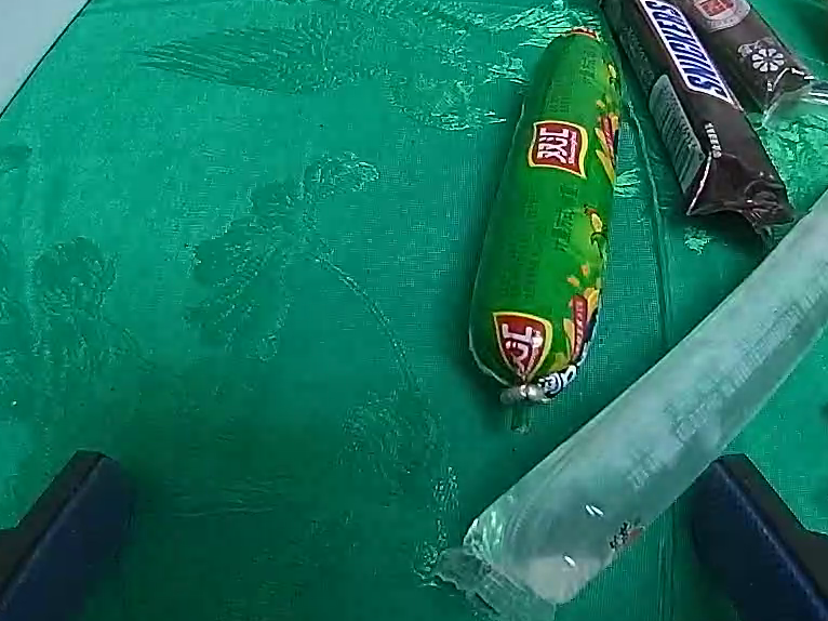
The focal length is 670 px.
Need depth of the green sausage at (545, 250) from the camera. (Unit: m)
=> 0.120 m
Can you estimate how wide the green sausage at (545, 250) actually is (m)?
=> 0.023 m
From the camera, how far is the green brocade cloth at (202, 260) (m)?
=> 0.141 m
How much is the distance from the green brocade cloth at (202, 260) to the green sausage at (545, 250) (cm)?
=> 7.3 cm
